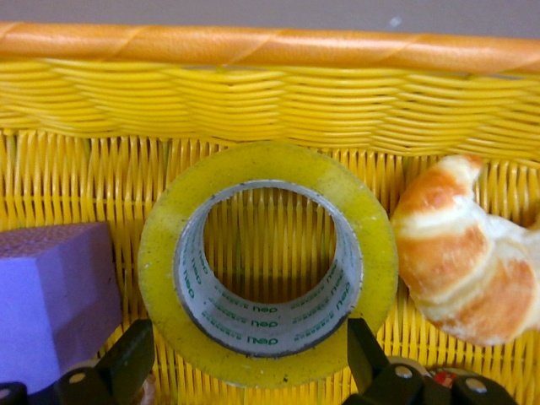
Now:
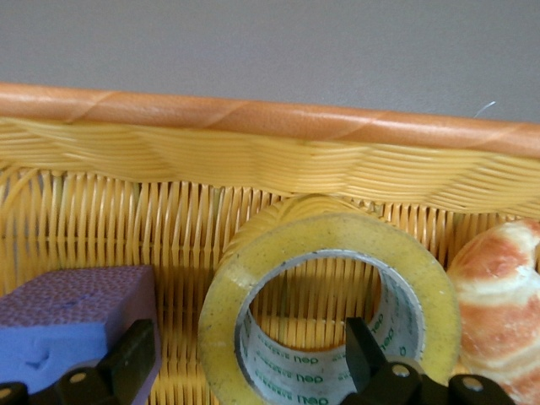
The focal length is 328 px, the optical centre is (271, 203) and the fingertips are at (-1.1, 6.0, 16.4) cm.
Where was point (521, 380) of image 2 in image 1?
[463, 311]
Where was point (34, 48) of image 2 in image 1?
out of view
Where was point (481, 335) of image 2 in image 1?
[423, 269]
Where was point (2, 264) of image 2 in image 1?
out of view
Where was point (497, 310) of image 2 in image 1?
[435, 241]
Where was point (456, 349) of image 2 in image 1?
[394, 277]
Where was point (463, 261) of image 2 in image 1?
[405, 198]
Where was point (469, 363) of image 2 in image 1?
[419, 303]
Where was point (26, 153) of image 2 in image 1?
out of view
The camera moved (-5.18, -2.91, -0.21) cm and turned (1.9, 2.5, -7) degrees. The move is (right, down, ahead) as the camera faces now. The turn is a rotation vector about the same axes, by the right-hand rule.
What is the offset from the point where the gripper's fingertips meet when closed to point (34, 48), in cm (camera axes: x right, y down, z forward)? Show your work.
In image 1: out of view, so can't triangulate
Depth ≈ 17.0 cm
Right of the camera ≈ -12.5 cm
Down from the camera ≈ -8.2 cm
Offset = (right, down, depth) - fingertips = (-12.5, -8.2, 17.0) - (-1.1, 6.0, 16.4) = (-11.4, -14.2, 0.6) cm
Would closing now pinch that exact spot? no
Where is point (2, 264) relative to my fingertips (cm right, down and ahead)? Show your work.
In image 1: out of view, so can't triangulate
Depth ≈ 16.8 cm
Right of the camera ≈ -14.0 cm
Down from the camera ≈ 3.2 cm
Offset = (right, down, depth) - fingertips = (-14.0, 3.2, 16.8) - (-1.1, 6.0, 16.4) = (-12.9, -2.8, 0.4) cm
Would closing now pinch that exact spot? no
